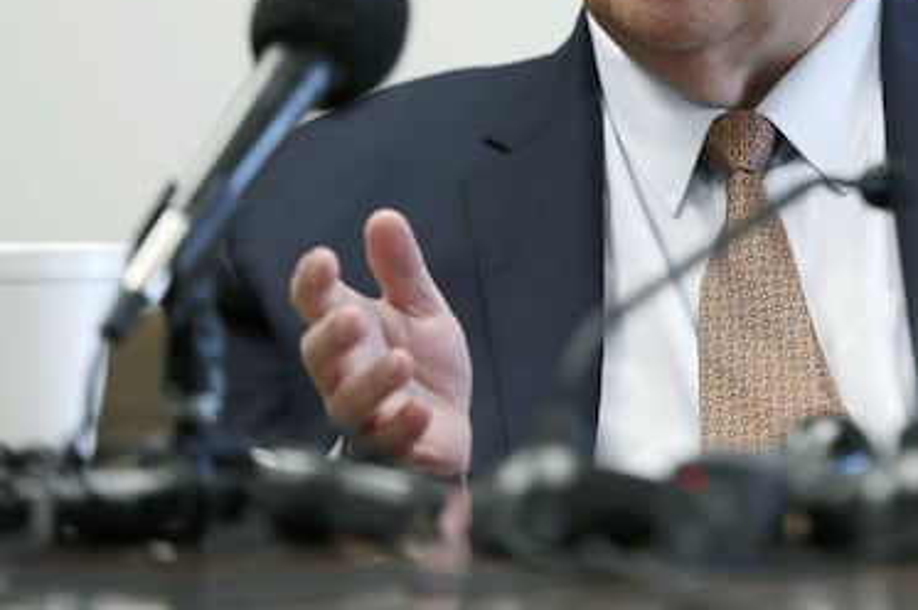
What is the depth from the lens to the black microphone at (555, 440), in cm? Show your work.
Edge pixels: (817, 172), (538, 558)
Physical span across the line of sight ~ 17.9 cm
Span in pixels = sqrt((817 - 538)**2 + (558 - 172)**2) = 476 px
Focal length ~ 7100 px
Depth = focal length * physical span / span in pixels = 7100 * 17.9 / 476 = 267.0 cm
